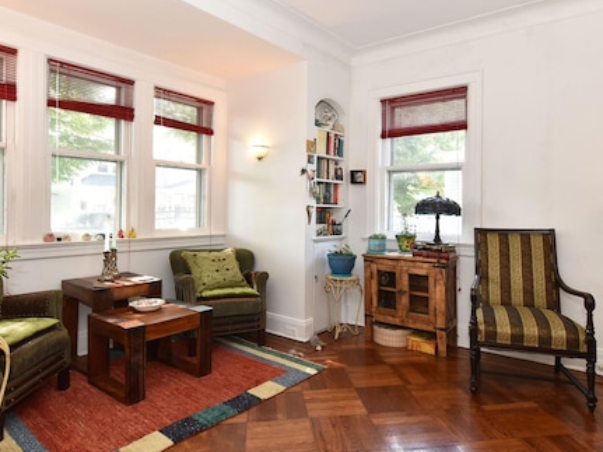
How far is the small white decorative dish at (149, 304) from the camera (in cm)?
283.2
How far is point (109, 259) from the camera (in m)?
3.100
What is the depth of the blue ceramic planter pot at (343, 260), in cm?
379.7
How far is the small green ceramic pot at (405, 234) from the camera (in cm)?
371.5
